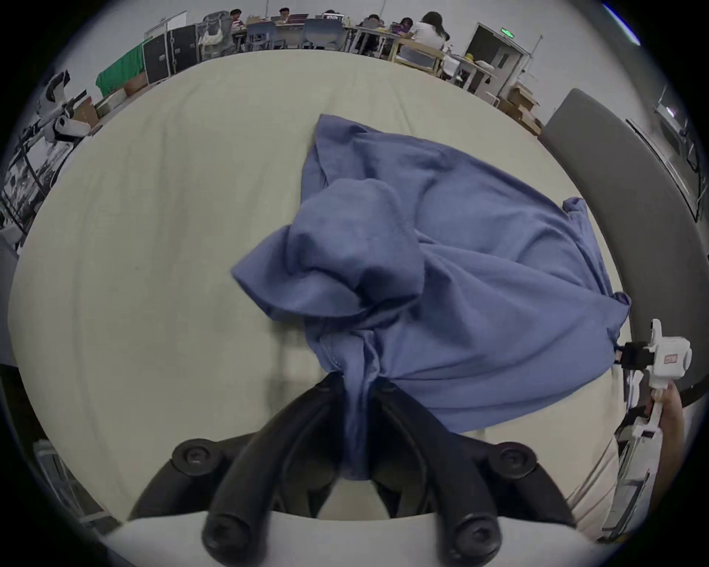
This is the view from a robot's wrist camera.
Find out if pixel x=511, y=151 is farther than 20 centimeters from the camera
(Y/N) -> Y
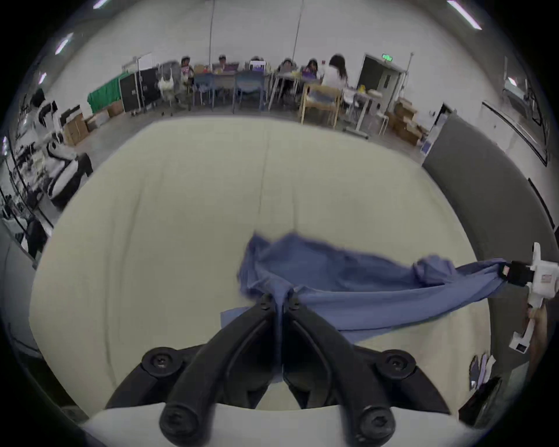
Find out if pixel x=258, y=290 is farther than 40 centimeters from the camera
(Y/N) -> N
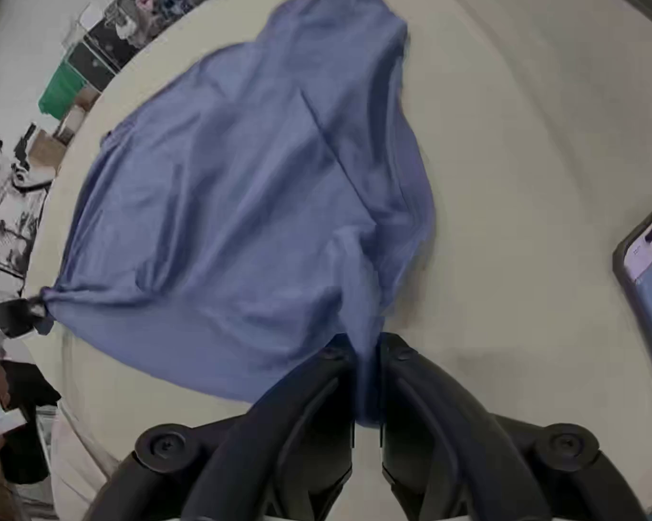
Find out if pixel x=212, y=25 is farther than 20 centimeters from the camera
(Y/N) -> Y
